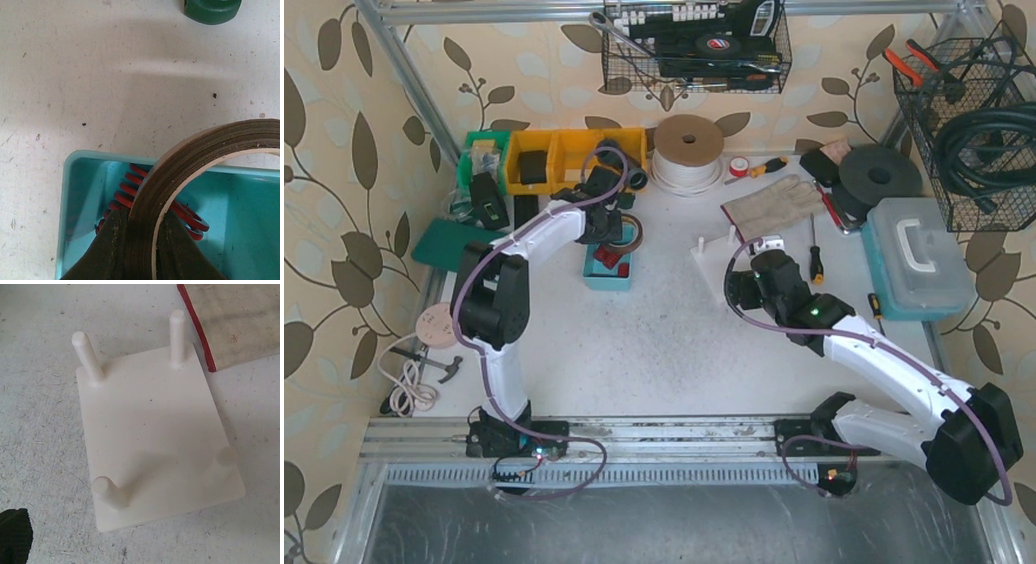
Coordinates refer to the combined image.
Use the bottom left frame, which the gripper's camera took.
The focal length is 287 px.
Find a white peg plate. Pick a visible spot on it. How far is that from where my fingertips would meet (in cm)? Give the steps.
Where the fingertips would meet: pixel (158, 520), depth ≈ 9.6 cm
White peg plate: pixel (154, 438), depth ≈ 24.7 cm
Ahead = object depth − fingertip depth = 24.7 − 9.6 = 15.1 cm
Right of the fingertips ≈ -0.2 cm
Down from the fingertips ≈ -1.8 cm
Straight-line distance = √(ahead² + right² + down²) = √(15.1² + (-0.2)² + (-1.8)²) = 15.2 cm
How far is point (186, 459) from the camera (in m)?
0.237
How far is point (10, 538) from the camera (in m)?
0.084
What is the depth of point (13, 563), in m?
0.086
